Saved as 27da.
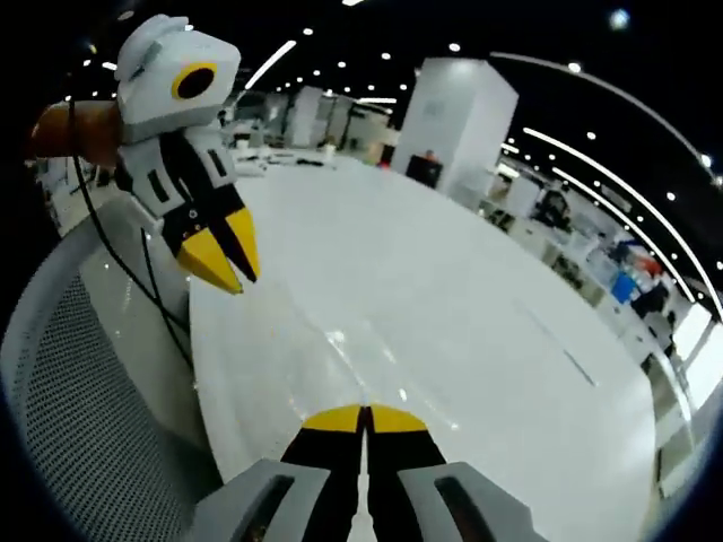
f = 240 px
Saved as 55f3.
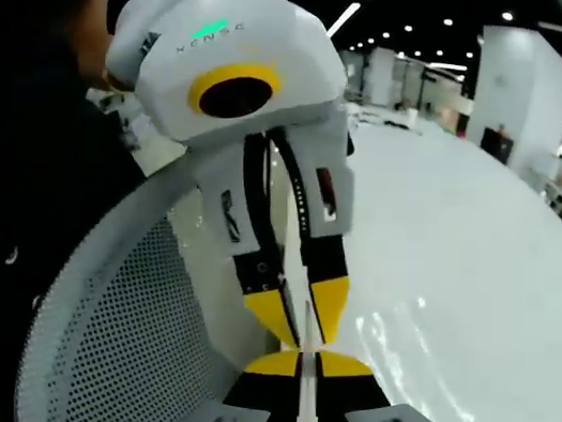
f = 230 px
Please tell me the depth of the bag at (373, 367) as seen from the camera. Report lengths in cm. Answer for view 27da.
24.4 cm
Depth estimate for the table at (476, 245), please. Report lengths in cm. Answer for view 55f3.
28.6 cm
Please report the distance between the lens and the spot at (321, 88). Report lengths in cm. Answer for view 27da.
366.2 cm
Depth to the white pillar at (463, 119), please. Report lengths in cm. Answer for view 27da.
194.2 cm
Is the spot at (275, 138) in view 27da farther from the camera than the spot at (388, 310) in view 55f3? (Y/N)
Y
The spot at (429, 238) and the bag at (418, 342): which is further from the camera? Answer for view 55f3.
the spot at (429, 238)
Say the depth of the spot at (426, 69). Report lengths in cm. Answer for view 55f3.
338.9 cm
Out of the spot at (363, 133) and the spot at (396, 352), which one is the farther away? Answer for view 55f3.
the spot at (363, 133)
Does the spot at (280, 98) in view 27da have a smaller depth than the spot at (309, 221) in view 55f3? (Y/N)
N
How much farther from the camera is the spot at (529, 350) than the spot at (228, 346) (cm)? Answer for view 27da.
11.9 cm
